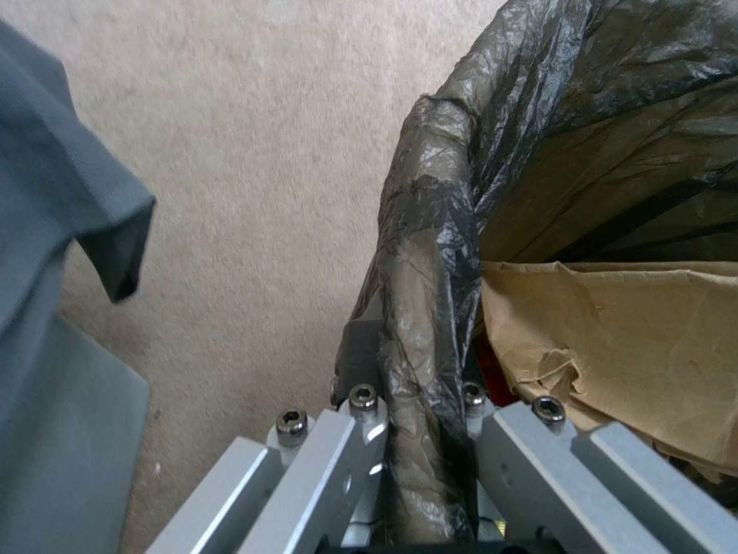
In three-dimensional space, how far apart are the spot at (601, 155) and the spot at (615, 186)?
Roughly 0.8 inches.
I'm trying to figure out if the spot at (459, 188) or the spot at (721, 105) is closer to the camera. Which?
The spot at (459, 188).
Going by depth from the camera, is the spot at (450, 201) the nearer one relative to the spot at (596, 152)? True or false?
True.
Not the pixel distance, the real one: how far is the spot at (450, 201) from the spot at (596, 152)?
Roughly 5.1 inches.
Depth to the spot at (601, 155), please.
Roughly 8.0 inches.
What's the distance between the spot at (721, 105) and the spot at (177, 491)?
Roughly 17.1 inches.
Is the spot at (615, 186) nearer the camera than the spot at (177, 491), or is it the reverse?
The spot at (615, 186).
